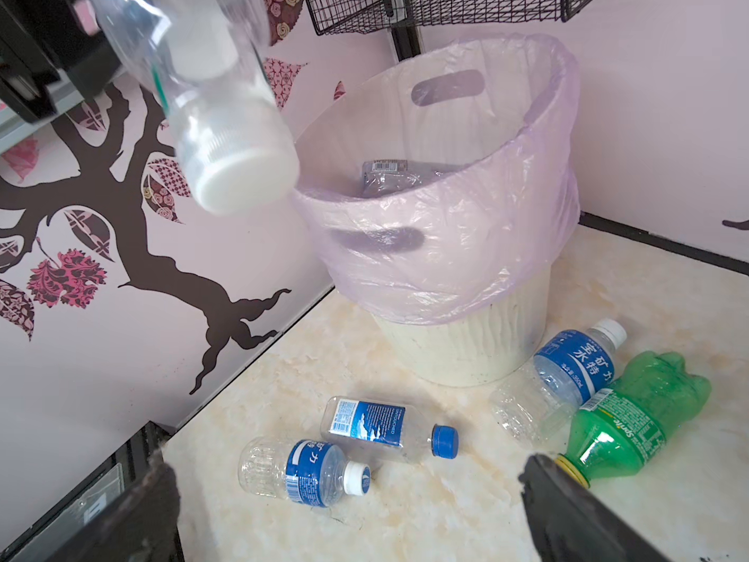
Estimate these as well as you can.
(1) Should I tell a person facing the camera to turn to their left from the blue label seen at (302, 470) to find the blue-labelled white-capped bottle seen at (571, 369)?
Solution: yes
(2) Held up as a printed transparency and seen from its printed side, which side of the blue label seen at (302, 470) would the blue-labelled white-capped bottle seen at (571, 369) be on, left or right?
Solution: right
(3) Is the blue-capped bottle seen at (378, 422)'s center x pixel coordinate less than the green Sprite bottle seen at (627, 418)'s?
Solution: yes
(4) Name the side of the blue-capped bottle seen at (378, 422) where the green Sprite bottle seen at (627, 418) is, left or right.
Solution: right
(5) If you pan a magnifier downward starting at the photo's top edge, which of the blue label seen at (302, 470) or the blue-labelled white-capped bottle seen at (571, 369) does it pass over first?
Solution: the blue-labelled white-capped bottle
